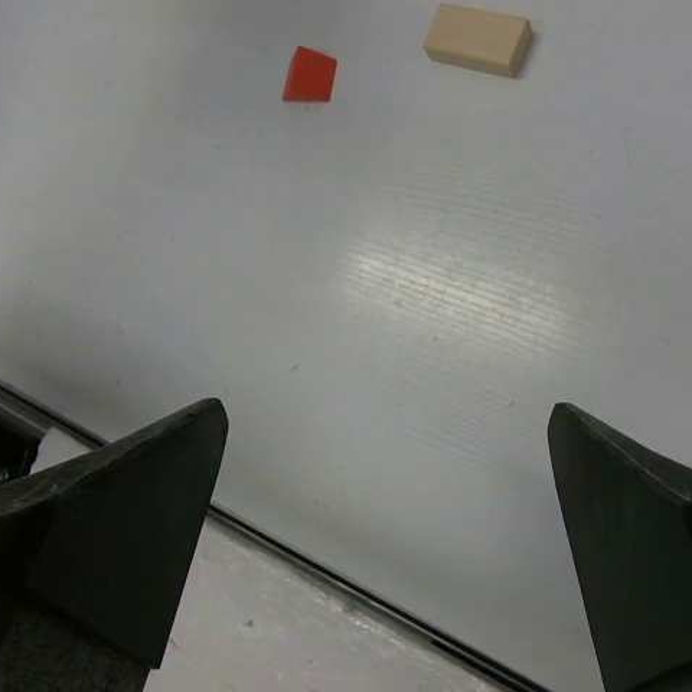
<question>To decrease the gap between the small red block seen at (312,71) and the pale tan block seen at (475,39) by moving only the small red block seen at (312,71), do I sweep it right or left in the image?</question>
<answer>right</answer>
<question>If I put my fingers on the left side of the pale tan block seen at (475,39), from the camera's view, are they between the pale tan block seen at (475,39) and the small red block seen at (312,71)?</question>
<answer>yes</answer>
